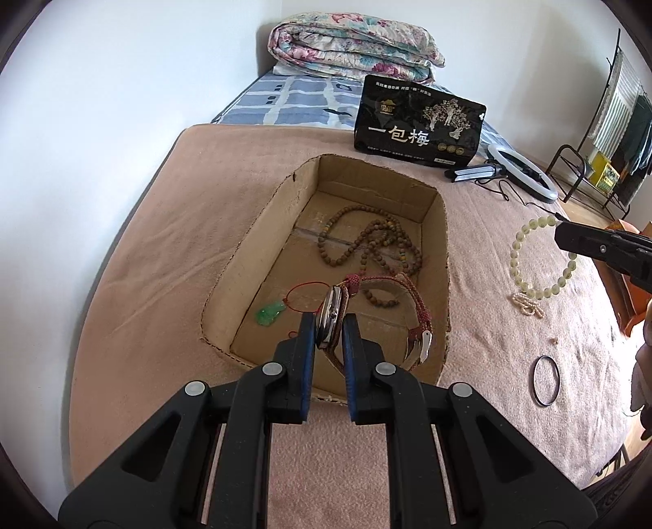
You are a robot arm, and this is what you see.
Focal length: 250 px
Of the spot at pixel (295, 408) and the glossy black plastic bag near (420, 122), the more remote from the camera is the glossy black plastic bag near (420, 122).
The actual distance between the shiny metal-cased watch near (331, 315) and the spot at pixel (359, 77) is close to 42.6 in.
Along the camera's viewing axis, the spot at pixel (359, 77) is 33.7 in out.
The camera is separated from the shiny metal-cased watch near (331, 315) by 4.6 in.
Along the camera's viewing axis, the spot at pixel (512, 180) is 18.5 in out.
